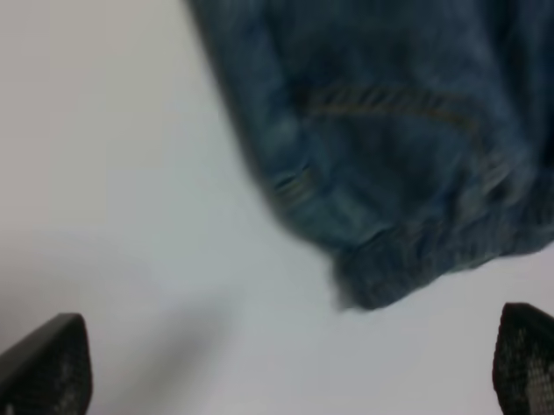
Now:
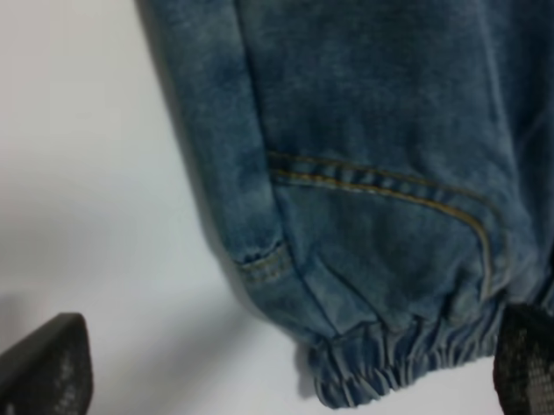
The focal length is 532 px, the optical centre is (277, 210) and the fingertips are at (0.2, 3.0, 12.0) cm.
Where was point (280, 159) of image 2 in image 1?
[300, 95]
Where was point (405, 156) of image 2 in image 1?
[399, 71]
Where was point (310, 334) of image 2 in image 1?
[341, 246]
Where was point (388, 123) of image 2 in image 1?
[383, 45]
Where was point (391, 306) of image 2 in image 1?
[404, 212]
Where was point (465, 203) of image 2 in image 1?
[453, 107]
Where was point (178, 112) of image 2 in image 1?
[217, 66]
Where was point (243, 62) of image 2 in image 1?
[262, 18]
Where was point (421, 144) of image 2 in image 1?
[411, 59]
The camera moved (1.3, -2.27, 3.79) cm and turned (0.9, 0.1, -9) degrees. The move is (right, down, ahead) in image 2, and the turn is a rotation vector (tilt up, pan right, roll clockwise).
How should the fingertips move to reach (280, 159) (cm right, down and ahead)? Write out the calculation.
Match in image 1: (300, 95)
Lens distortion: small
Without the rotation = (300, 95) rotated by (-0.9, -0.1, 9) degrees = (316, 109)
Disparity in y = 109 - 159 = -50 px
Pixels from centre = 109 - 210 = -101 px
Depth = (focal length * move down - pixels from centre * move ahead) / disparity = (532 * (-2.27) - (-101) * 3.79) / (-50) = (-1207.64 - (-382.79)) / (-50) = -824.85 / (-50) = 16.5 cm
Right of the camera = (x - centre x) * depth / focal length = (280 - 277) * 16.5 / 532 = 0.1 cm
Down from the camera = (y - centre y) * depth / focal length = (159 - 210) * 16.5 / 532 = -1.6 cm
From the fingertips = (right, down, depth) - fingertips = (0.1, -1.6, 16.5) - (0.2, 3.0, 12.0) = (-0.1, -4.6, 4.5) cm
Between the fingers? no
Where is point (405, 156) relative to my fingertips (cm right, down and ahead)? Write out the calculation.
Match in image 1: (399, 71)
Lens distortion: small
Without the rotation = (399, 71) rotated by (-0.9, -0.1, 9) degrees = (417, 101)
Disparity in y = 101 - 156 = -55 px
Pixels from centre = 101 - 210 = -109 px
Depth = (focal length * move down - pixels from centre * move ahead) / disparity = (532 * (-2.27) - (-109) * 3.79) / (-55) = (-1207.64 - (-413.11)) / (-55) = -794.53 / (-55) = 14.4 cm
Right of the camera = (x - centre x) * depth / focal length = (405 - 277) * 14.4 / 532 = 3.5 cm
Down from the camera = (y - centre y) * depth / focal length = (156 - 210) * 14.4 / 532 = -1.5 cm
From the fingertips = (right, down, depth) - fingertips = (3.5, -1.5, 14.4) - (0.2, 3.0, 12.0) = (3.3, -4.5, 2.4) cm
Between the fingers? no
